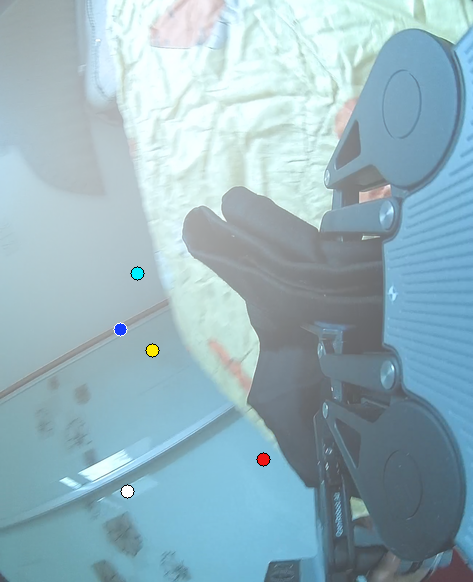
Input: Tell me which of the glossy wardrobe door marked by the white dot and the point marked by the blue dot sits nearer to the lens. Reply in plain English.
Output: When the glossy wardrobe door marked by the white dot and the point marked by the blue dot are compared by distance to the camera, the closer is the glossy wardrobe door marked by the white dot.
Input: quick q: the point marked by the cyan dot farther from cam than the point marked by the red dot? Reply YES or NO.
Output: YES
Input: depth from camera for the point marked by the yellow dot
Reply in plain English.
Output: The camera sees the point marked by the yellow dot at a depth of 54 in.
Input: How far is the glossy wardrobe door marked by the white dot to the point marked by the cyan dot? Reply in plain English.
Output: A string stretched from the glossy wardrobe door marked by the white dot to the point marked by the cyan dot would measure 44 in.
